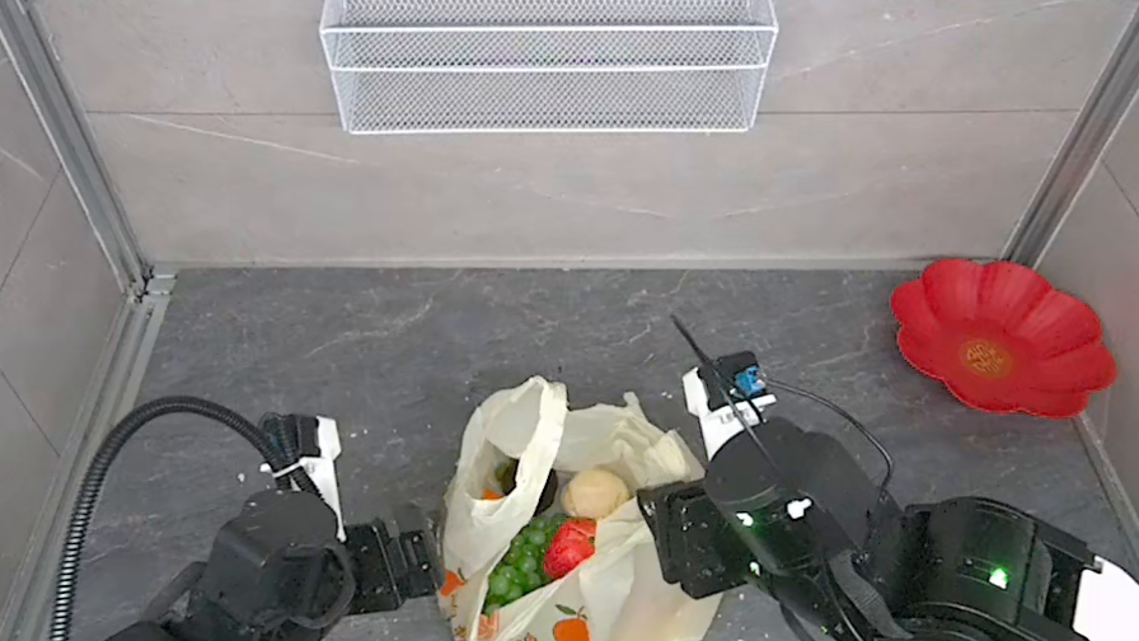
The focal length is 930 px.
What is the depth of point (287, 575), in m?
0.520
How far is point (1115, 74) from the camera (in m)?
1.024
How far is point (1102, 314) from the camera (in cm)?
111.9
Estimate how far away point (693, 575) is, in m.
0.574
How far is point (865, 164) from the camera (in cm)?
113.5
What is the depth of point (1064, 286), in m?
1.170
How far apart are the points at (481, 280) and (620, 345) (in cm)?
21.1
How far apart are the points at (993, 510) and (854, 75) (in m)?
0.720
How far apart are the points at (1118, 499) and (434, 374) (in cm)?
81.4
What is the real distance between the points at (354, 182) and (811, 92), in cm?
55.9
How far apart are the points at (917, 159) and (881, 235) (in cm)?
12.5
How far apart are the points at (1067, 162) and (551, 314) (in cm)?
65.0
